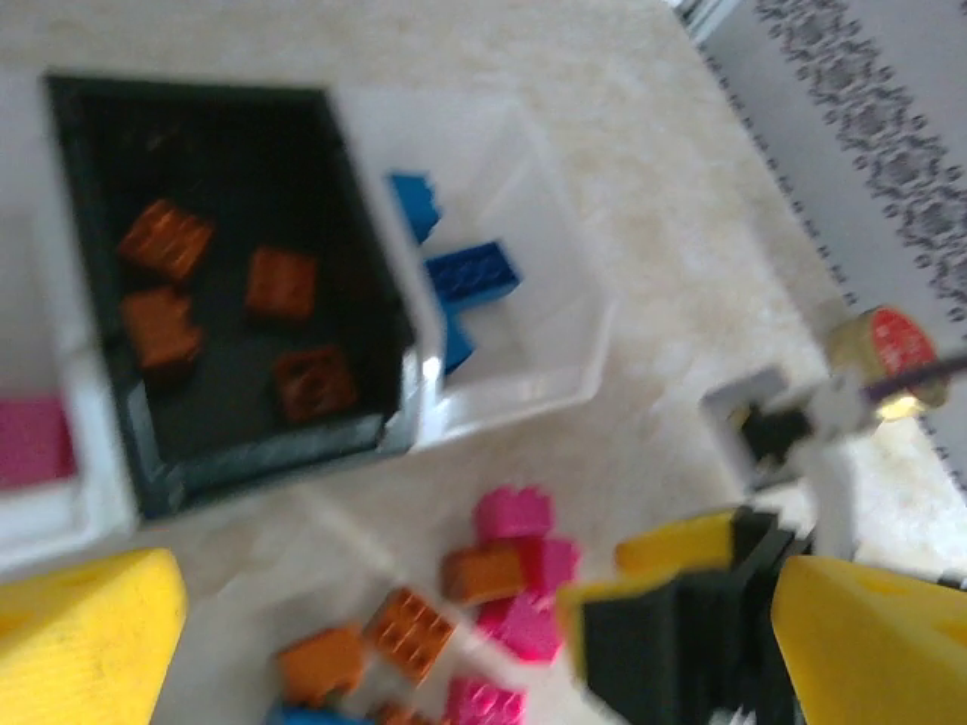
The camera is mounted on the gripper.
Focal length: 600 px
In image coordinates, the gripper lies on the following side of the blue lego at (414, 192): right.
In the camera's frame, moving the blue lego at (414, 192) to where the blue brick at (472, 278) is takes 3.4 centimeters to the right, 5.0 centimeters down and 0.8 centimeters forward.
